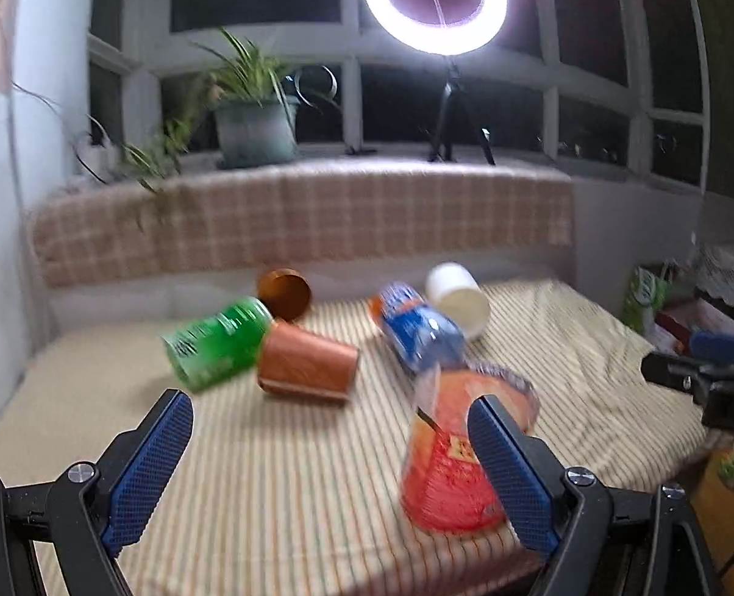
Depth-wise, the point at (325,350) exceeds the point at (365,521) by 4.1 inches.
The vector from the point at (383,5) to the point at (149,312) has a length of 25.6 inches.
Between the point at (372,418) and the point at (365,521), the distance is 4.4 inches.
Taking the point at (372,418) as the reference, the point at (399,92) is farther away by 33.6 inches.
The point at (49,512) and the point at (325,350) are 11.3 inches apart.
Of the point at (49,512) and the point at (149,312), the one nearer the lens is the point at (49,512).
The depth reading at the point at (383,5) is 20.2 inches.
